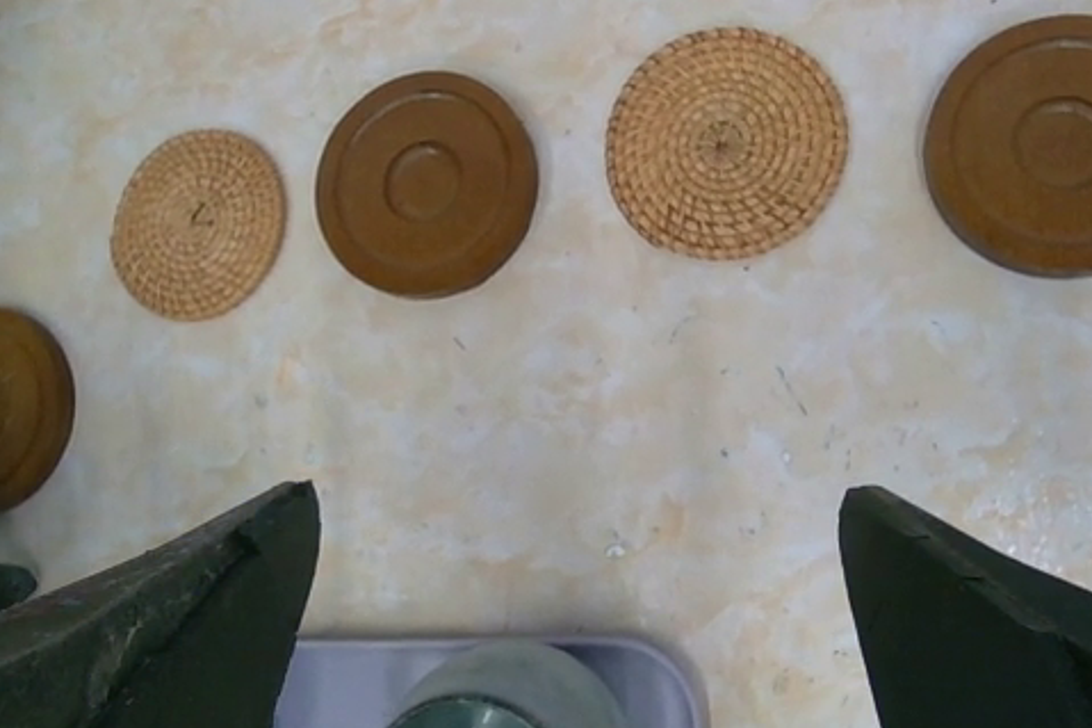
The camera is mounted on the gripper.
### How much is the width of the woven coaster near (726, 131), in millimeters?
roughly 106 mm

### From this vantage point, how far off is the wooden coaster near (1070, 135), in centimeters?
roughly 36.3 cm

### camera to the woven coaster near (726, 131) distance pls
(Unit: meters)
roughly 0.396 m

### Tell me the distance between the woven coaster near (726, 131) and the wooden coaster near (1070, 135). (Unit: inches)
roughly 5.6 in

